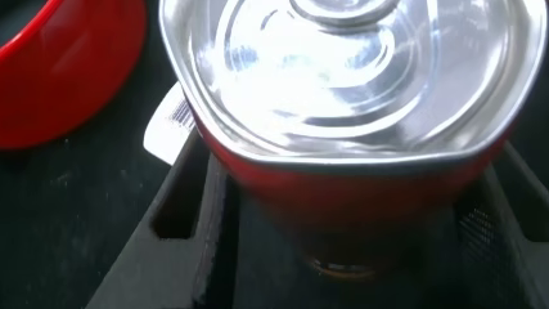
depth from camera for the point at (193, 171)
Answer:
approximately 108 mm
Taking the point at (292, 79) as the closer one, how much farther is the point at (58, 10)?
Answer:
approximately 110 mm
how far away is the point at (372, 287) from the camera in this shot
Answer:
approximately 180 mm
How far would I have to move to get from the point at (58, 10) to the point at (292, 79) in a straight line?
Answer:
approximately 156 mm
